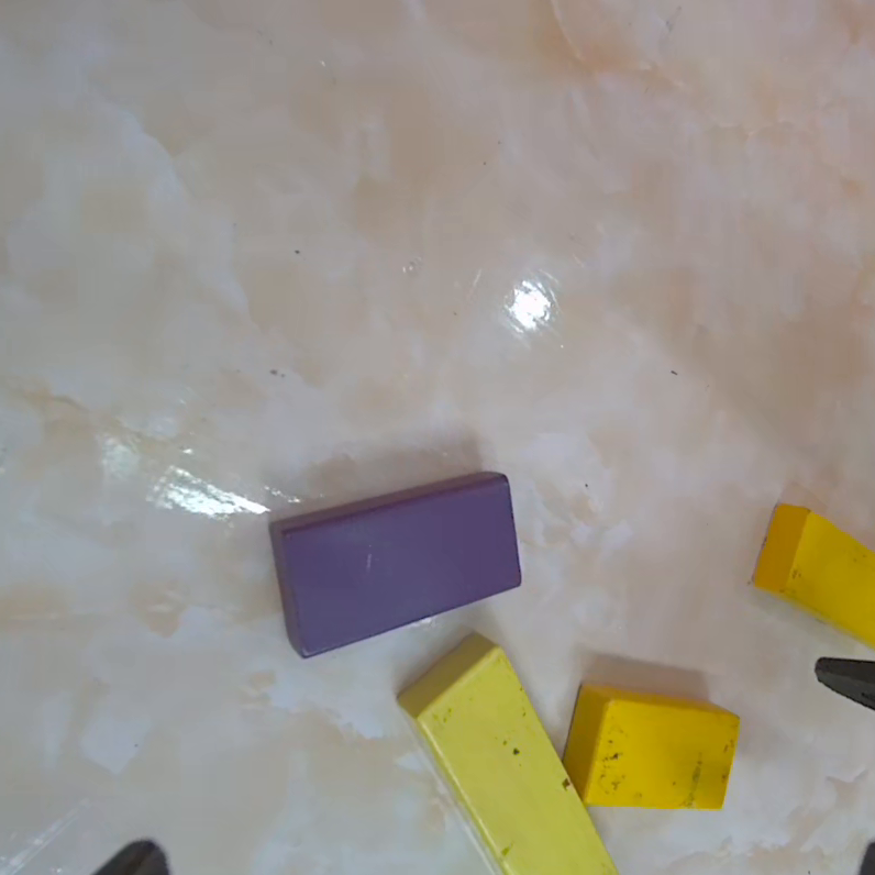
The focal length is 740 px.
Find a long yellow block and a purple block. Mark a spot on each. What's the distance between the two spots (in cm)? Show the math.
Long yellow block: pixel (471, 706), depth ≈ 19.5 cm
Purple block: pixel (390, 560), depth ≈ 18.0 cm
Difference across the image ≈ 4.2 cm
Depth difference = 19.5 − 18.0 = 1.5 cm
Straight-line distance = √(difference across the image² + depth difference²) = √(4.2² + 1.5²) = 4.5 cm
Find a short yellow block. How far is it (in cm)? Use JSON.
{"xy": [654, 748], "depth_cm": 23.2}
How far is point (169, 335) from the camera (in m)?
0.165
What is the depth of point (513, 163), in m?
0.207
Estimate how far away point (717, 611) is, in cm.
25.8
